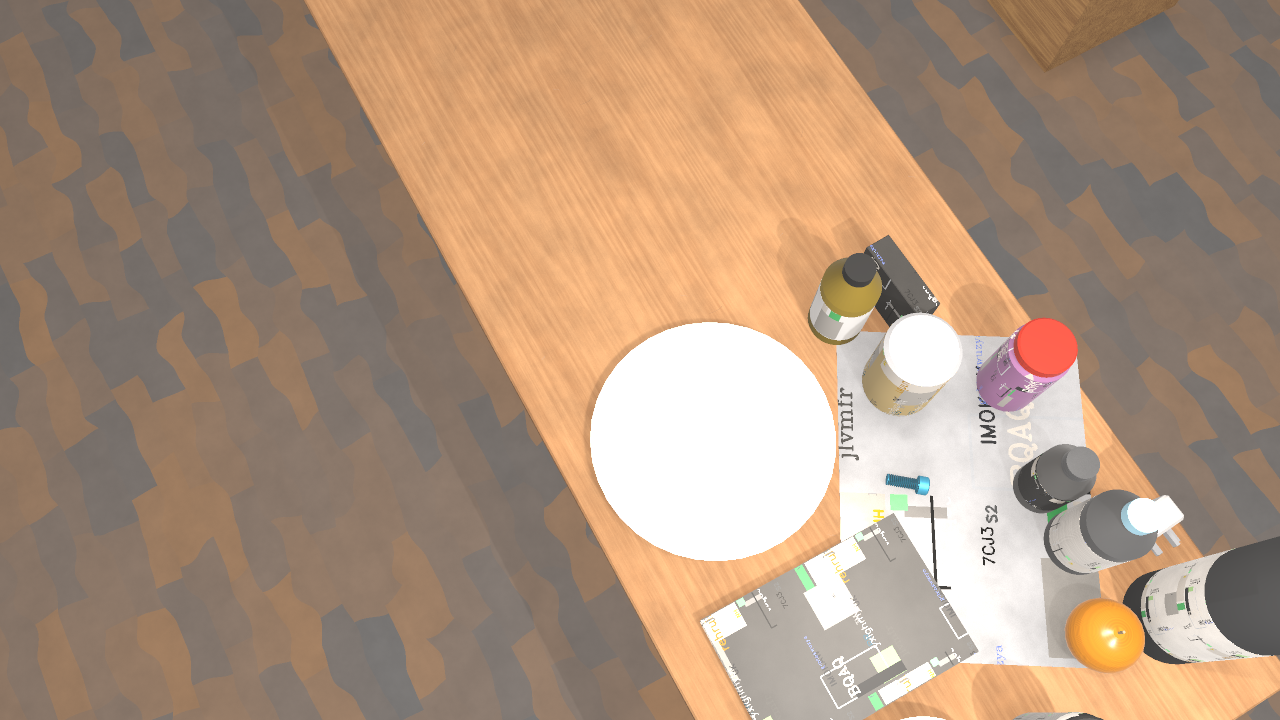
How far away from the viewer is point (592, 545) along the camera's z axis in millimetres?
1747

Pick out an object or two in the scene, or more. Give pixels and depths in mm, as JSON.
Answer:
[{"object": "plate", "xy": [713, 441], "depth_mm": 1053}]

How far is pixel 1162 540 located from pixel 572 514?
3.202 feet

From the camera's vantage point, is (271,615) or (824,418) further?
(271,615)

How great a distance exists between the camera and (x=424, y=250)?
192.3cm

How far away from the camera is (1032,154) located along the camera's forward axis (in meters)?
1.986

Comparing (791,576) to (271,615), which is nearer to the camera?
(791,576)

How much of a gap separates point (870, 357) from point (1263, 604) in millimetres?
406

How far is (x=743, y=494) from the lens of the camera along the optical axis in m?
1.035

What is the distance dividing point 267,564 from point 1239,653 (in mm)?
1428

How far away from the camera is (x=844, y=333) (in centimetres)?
105.7

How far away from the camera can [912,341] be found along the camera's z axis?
97.4 cm

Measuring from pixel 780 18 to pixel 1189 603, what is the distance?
2.496 ft

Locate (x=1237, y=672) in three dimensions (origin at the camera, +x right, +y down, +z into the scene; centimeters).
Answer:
(56.7, 29.6, 98.3)

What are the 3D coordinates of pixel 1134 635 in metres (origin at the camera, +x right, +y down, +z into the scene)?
(0.446, 0.249, 0.935)

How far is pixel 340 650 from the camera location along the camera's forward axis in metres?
1.692

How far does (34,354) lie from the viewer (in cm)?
185.8
